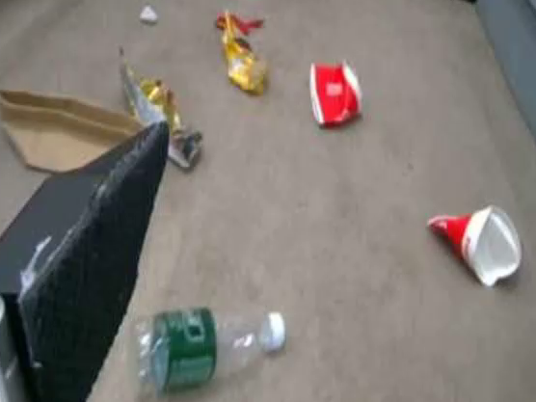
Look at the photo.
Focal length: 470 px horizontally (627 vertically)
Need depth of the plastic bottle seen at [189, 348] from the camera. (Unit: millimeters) 465 mm
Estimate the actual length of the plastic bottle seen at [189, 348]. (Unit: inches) 6.4 in
